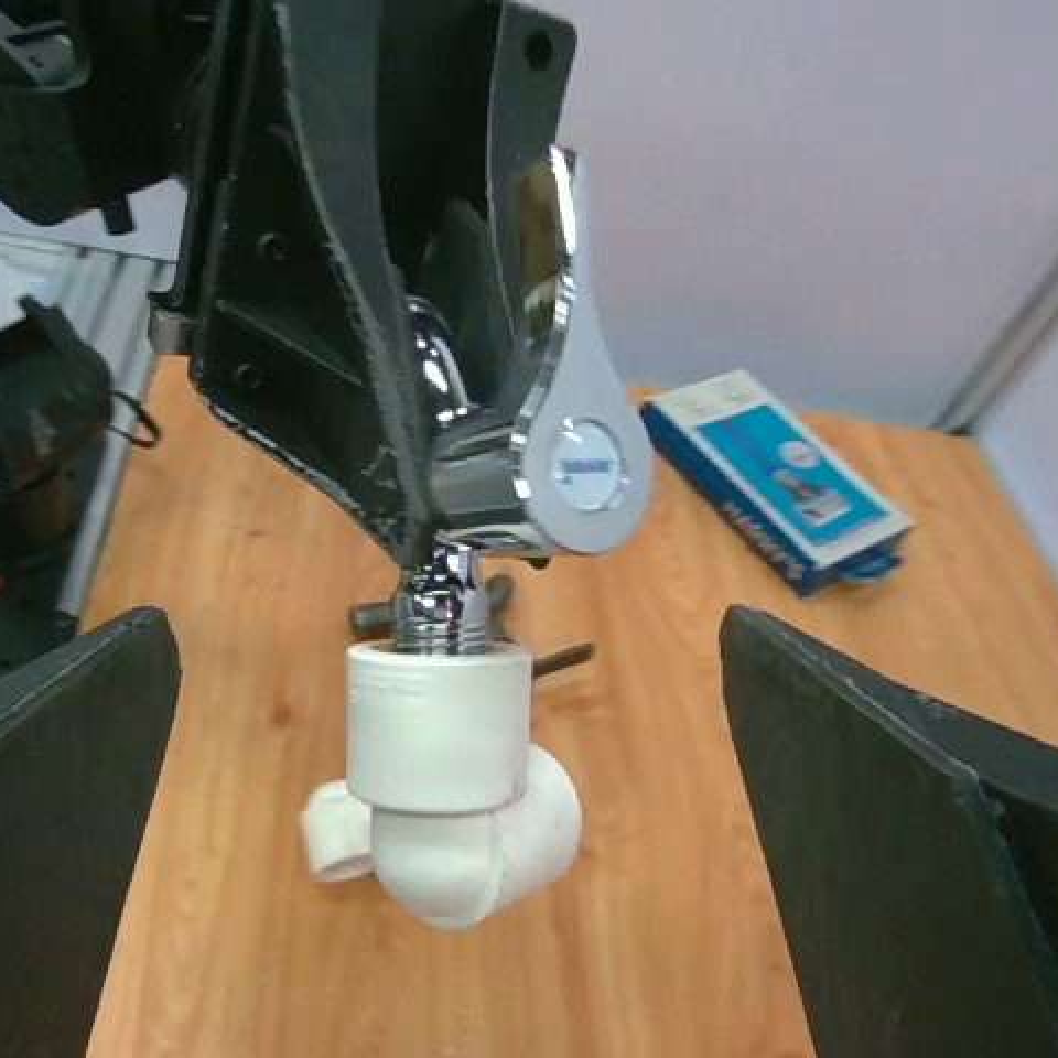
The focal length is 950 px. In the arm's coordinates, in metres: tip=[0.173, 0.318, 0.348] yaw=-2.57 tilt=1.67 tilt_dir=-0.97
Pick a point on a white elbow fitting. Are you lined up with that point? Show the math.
White elbow fitting: pixel (450, 814)
Where the gripper would land if lowered straight down: (380, 752)
Error right in the image ≈ 0.015 m
Error up in the image ≈ -0.007 m
Image right, in the arm's axes = (cos(yaw), sin(yaw)) = (cos(-2.57), sin(-2.57)) = (-0.841, -0.541)
Image up, in the arm's axes = (-sin(yaw), cos(yaw)) = (0.541, -0.841)
Move = error right × image right + error up × image up = 0.015 × (-0.841, -0.541) + (-0.007) × (0.541, -0.841) = (-0.016, -0.002) m
Target = tip + move = (0.173, 0.318) + (-0.016, -0.002) = (0.157, 0.316) m
Distance to move = √((-0.016)² + (-0.002)²) = 0.016 m
Lined up (within 0.02 m)? 0.016 < 0.02, so yes
